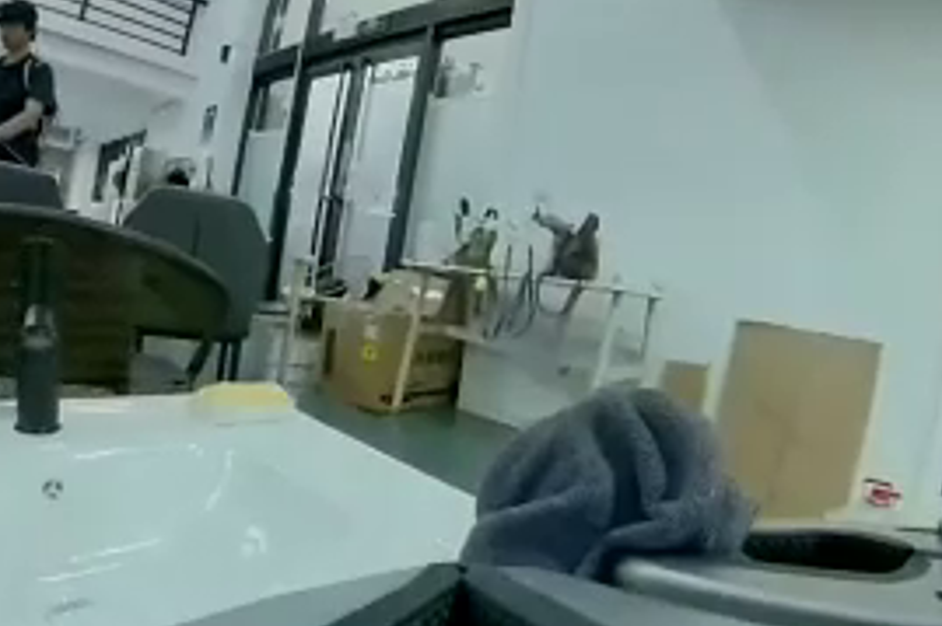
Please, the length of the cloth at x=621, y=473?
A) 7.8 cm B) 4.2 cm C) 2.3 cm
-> A)
